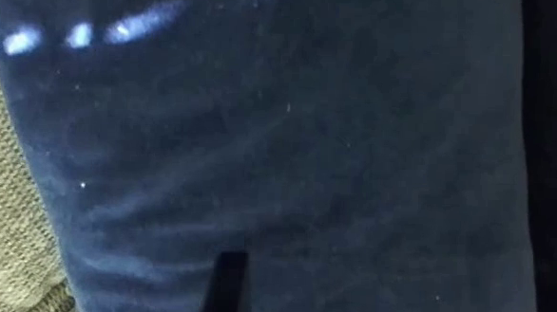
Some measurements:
the topmost pillow at <306, 120> depth ... 20 centimetres
point-to-point distance the topmost pillow at <306, 120>–the point at <275, 115> ... 1 centimetre
the point at <446, 190>–the point at <192, 258> distance ... 8 centimetres
the point at <73, 229> to the point at <124, 308> straight line ... 3 centimetres
closer one (the point at <73, 229>, the point at <275, 115>) ... the point at <275, 115>
camera range to the point at <190, 143> ... 20 centimetres
